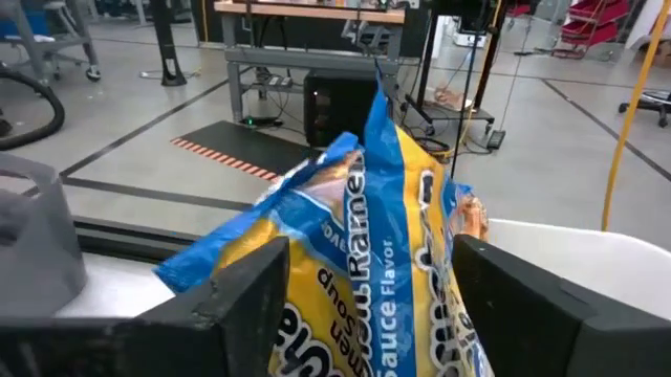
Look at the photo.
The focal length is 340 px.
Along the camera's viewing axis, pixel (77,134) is 2302 millimetres out.
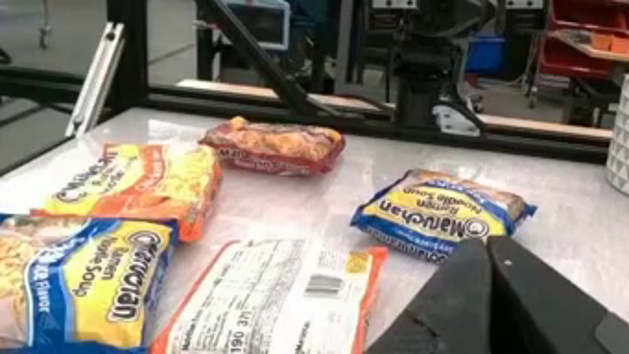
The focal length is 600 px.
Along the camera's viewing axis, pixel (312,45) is 2875 millimetres out.
